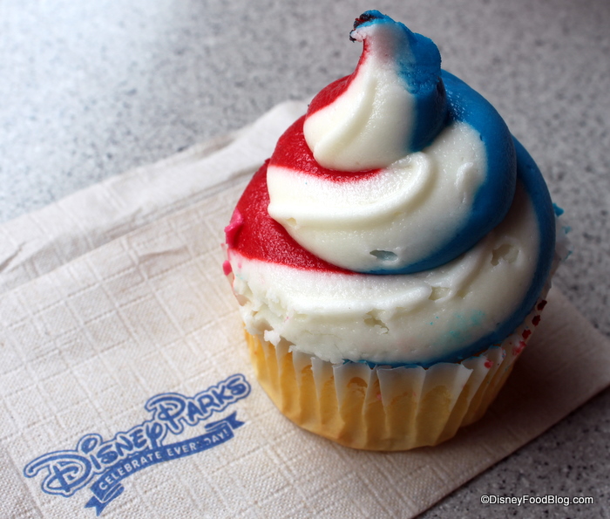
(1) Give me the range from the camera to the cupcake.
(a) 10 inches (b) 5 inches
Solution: (a) 10 inches
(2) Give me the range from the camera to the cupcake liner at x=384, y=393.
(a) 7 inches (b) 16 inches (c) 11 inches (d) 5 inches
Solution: (c) 11 inches
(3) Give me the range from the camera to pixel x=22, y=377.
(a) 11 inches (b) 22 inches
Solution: (a) 11 inches
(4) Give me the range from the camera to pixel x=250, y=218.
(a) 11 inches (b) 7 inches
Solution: (a) 11 inches
